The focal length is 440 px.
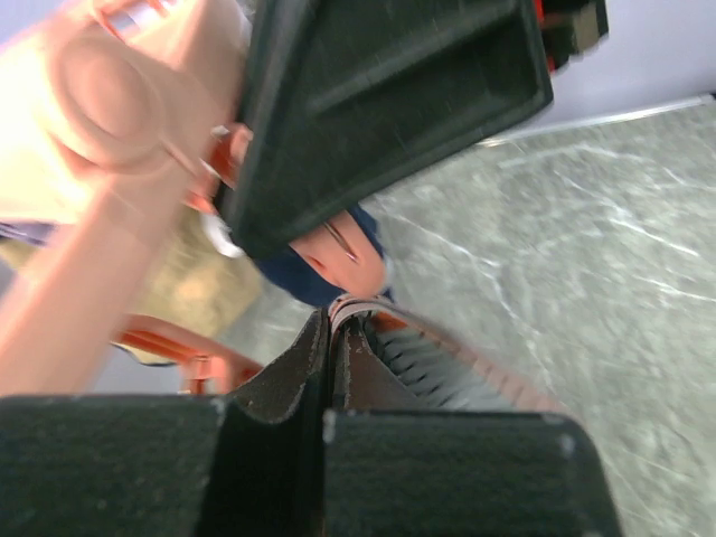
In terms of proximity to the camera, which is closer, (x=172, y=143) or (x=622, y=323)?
(x=172, y=143)

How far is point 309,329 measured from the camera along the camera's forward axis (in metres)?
0.126

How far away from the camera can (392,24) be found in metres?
0.094

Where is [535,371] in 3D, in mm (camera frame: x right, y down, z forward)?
(167, 94, 408)

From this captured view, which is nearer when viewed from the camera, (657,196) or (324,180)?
(324,180)

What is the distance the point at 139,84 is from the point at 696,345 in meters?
0.451

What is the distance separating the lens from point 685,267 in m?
0.405

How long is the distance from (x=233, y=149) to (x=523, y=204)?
46.0 centimetres

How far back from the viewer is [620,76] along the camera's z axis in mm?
514

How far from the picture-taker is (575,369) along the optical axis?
39.6 centimetres

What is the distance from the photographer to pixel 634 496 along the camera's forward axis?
1.101 ft

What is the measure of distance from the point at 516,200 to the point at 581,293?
136mm

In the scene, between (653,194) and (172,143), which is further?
(653,194)

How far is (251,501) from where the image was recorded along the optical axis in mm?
48

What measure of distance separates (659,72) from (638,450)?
42.5 centimetres

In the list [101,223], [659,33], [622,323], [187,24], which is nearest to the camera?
[101,223]

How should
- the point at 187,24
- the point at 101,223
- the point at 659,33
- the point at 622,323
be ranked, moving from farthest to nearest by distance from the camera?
the point at 659,33 → the point at 622,323 → the point at 187,24 → the point at 101,223

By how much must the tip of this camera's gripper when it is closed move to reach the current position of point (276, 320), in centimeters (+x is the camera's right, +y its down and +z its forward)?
(-9.4, 4.4, 40.2)

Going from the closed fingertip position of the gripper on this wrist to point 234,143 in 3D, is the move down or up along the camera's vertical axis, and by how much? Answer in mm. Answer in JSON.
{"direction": "up", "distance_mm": 48}

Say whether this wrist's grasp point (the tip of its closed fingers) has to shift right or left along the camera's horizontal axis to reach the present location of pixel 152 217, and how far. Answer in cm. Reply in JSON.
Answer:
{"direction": "left", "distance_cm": 3.5}

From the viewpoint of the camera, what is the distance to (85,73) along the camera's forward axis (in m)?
0.074

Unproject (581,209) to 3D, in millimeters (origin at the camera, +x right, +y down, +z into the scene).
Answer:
(244, -67, 473)

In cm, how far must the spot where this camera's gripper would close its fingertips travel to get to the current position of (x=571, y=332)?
34.0

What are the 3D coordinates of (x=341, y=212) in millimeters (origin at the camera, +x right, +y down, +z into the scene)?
(-4, -14, 106)

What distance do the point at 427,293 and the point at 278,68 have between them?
41.8 cm

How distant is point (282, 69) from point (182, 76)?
22 mm

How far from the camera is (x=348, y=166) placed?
0.103m
